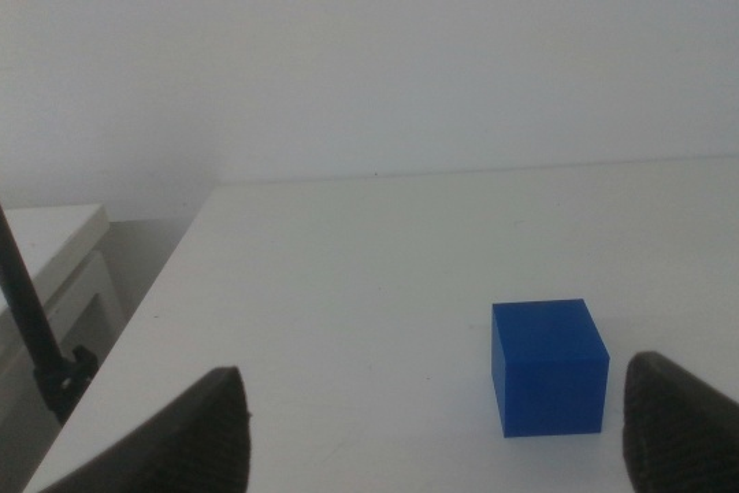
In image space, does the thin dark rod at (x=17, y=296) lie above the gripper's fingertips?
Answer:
Yes
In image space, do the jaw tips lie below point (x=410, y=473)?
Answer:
No
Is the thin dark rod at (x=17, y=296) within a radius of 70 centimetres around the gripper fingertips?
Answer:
Yes
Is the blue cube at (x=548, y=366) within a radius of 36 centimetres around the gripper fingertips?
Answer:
Yes
